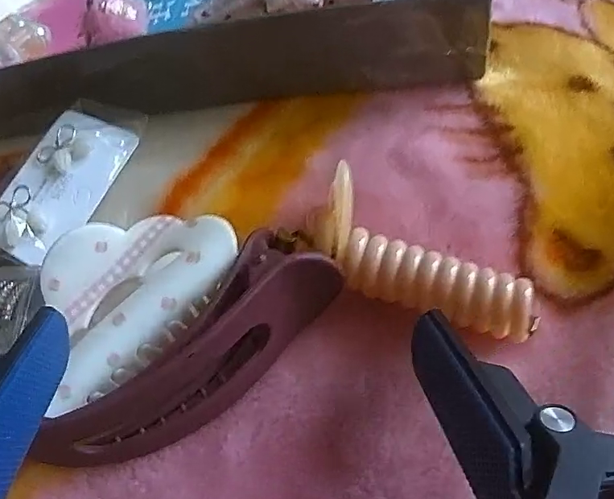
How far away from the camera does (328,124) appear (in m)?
0.18

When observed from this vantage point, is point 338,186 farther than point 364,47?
No

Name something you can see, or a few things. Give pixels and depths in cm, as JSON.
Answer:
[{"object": "maroon clip", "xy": [197, 382], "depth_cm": 12.6}, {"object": "pink cartoon blanket", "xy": [607, 221], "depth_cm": 14.1}, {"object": "white clip", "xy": [141, 294], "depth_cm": 12.8}, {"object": "peach spiral clip", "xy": [438, 290], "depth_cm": 12.8}]

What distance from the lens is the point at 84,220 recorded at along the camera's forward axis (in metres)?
0.16

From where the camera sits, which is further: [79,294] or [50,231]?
[50,231]

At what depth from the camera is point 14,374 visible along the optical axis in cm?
8.3

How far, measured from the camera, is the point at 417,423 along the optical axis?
0.12 meters

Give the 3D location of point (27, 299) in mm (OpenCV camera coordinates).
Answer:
(-86, 18, 136)

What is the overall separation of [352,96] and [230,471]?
0.14 metres

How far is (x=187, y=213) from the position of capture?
0.543 ft

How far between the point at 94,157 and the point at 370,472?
142 millimetres

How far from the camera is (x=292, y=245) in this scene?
0.14 m

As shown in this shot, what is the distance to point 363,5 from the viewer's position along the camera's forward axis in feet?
0.52

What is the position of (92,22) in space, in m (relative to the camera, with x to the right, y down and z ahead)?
(-0.102, -0.108, 0.202)

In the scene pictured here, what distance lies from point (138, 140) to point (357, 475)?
0.15m

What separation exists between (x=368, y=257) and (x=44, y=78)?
0.15 meters

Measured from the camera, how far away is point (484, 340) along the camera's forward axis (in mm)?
130

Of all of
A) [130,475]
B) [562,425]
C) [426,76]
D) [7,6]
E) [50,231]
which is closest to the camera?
[562,425]
